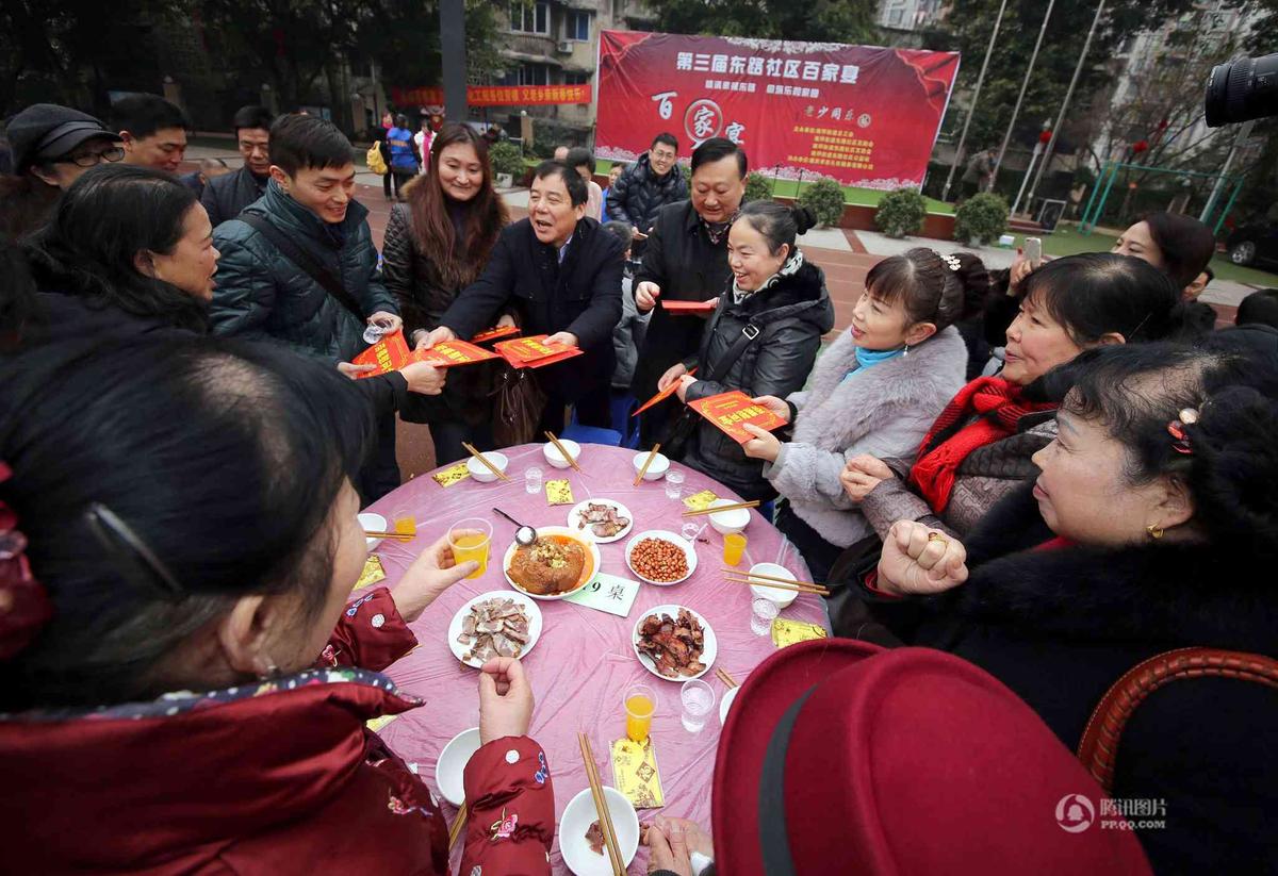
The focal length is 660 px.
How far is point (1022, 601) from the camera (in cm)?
96.0
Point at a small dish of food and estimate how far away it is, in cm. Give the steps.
Location: (552, 563)
Endpoints: (506, 574), (599, 551)
Size in the image = sqrt((599 - 506)^2 + (574 - 551)^2) = 96 px
Actual size ≈ 20.0 cm
Distance from the camera = focal length * actual size / size in the image = 660 * 20.0 / 96 = 137.5 cm
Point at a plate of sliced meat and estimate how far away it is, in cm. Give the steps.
Location: (494, 627)
Endpoints: (448, 643), (541, 612)
Size in the image = sqrt((541 - 448)^2 + (643 - 612)^2) = 98 px
Actual size ≈ 18.7 cm
Distance from the camera = focal length * actual size / size in the image = 660 * 18.7 / 98 = 125.9 cm
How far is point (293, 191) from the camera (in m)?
1.850
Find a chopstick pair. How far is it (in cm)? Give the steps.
Location: (774, 581)
Endpoints: (720, 569), (829, 592)
Size in the image = sqrt((829 - 720)^2 + (592 - 569)^2) = 111 px
Actual size ≈ 23.3 cm
Distance from the camera = focal length * actual size / size in the image = 660 * 23.3 / 111 = 138.5 cm
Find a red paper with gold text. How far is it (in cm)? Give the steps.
Location: (736, 414)
Endpoints: (688, 402), (782, 426)
Size in the image = sqrt((782 - 688)^2 + (426 - 402)^2) = 97 px
Actual size ≈ 26.0 cm
Distance from the camera = focal length * actual size / size in the image = 660 * 26.0 / 97 = 176.9 cm
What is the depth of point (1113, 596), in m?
0.887
